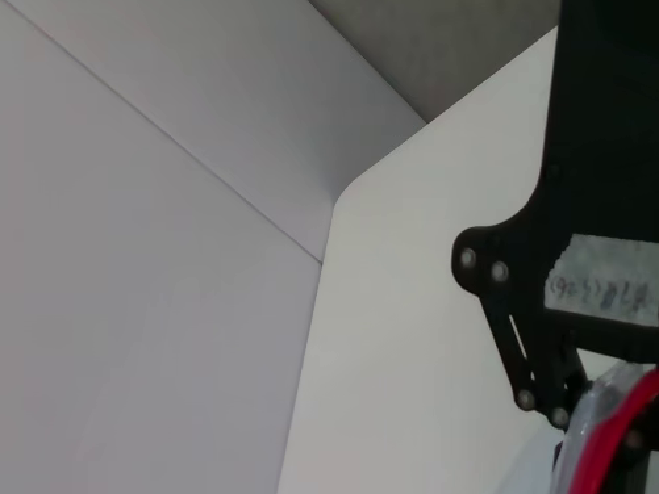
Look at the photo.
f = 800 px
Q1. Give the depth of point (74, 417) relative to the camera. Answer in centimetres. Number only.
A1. 42.8

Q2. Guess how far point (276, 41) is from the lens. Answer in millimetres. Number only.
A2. 704

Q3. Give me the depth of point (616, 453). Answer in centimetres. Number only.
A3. 14.7

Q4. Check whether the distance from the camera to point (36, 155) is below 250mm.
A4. nope

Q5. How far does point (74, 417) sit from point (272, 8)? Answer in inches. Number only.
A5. 16.9

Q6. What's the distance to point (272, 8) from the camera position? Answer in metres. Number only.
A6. 0.721

